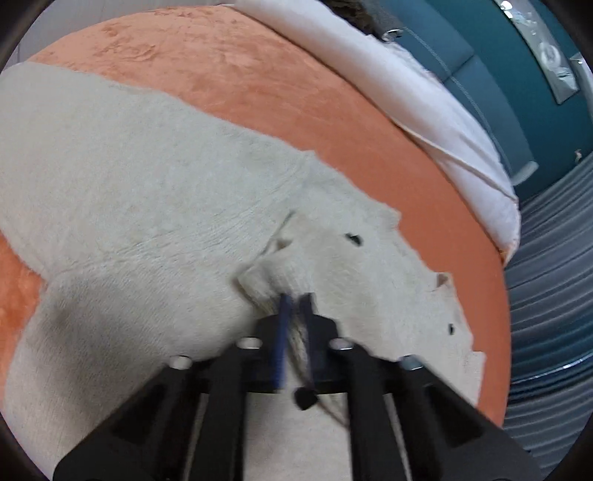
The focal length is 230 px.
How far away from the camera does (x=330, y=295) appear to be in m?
0.154

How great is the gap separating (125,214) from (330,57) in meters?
0.575

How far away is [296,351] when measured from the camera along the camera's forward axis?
0.390ft

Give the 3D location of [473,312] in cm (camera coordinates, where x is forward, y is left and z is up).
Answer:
(36.5, -37.9, -15.2)

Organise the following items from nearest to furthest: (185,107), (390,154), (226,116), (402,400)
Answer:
(402,400)
(185,107)
(226,116)
(390,154)

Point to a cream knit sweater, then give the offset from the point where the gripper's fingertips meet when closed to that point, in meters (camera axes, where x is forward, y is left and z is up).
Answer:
(149, 185), offset (-0.016, 0.089, 0.068)

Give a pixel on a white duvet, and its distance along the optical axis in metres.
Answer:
[408,96], 0.463 metres

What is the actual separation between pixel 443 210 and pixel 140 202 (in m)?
0.535

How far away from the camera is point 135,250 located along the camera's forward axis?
9.9 centimetres

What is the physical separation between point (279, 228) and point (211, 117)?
0.110m

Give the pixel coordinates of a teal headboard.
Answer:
(500, 92)

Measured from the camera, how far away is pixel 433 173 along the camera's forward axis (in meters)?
0.519

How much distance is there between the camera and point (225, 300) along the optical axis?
117mm

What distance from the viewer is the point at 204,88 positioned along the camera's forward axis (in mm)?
183

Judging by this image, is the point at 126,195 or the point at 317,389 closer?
the point at 317,389

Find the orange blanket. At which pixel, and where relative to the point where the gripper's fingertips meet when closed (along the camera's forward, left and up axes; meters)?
[260,74], offset (0.118, 0.050, 0.262)

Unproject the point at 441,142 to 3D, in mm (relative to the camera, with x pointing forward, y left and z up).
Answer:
(537, -430, 296)

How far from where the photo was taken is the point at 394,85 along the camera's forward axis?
0.449 metres

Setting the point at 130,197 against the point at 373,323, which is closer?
the point at 130,197

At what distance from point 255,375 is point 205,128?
0.550 feet

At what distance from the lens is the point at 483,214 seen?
72.9 centimetres
